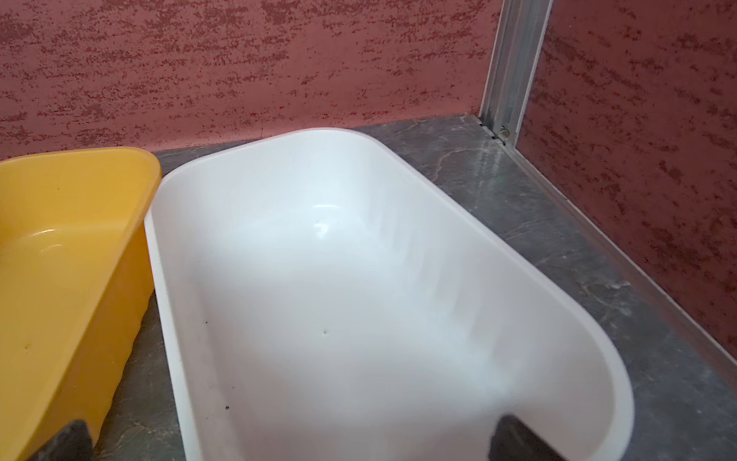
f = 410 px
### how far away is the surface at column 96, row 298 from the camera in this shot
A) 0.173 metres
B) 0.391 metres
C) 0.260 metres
A

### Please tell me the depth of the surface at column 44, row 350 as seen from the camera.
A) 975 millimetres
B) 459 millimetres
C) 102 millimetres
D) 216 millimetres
D

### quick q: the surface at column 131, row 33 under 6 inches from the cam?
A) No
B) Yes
A

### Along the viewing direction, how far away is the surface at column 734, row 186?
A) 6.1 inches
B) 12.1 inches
B

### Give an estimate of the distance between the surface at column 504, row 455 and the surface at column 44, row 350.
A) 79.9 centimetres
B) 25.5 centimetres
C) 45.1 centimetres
B

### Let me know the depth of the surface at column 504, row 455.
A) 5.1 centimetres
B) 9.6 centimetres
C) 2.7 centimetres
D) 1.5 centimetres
B

